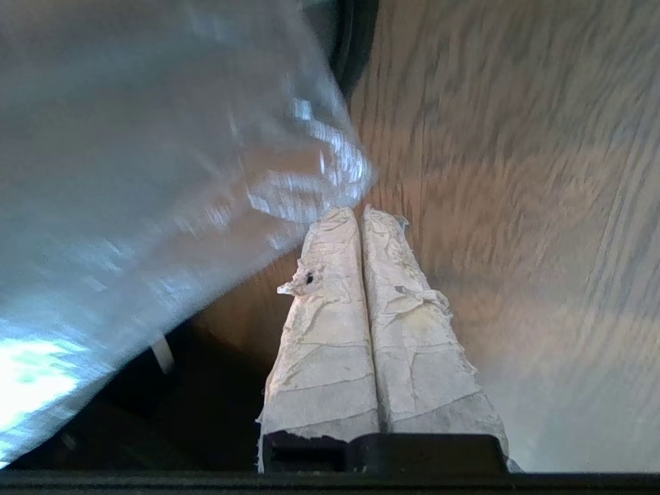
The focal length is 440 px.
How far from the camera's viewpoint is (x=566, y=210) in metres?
0.315

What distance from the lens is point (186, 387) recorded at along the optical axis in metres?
0.479

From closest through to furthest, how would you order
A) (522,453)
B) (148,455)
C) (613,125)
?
(613,125) < (148,455) < (522,453)

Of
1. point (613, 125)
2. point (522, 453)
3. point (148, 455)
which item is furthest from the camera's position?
point (522, 453)

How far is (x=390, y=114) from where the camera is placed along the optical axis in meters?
0.317

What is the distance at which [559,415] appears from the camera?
43.4 cm

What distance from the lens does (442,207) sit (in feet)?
1.130

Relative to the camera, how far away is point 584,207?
1.016 feet

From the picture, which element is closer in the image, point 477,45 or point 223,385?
point 477,45

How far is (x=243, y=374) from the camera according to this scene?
52.9 cm

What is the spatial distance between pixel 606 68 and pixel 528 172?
75 mm

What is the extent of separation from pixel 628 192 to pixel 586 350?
0.498 feet

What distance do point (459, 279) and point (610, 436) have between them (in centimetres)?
22.8

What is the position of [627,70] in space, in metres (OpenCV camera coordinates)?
(0.171, -0.102, 0.258)

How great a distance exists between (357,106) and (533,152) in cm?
12.5

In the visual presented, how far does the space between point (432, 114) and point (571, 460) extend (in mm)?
396

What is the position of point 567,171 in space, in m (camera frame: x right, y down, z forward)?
(0.159, -0.051, 0.300)

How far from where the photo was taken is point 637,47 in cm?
25.1

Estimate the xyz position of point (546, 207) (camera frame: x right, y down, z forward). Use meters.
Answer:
(0.154, -0.029, 0.319)

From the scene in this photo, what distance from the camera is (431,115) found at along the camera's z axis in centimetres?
31.0

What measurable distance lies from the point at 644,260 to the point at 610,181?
6.8 cm

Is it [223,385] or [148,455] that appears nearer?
[148,455]

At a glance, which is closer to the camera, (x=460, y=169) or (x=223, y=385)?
(x=460, y=169)
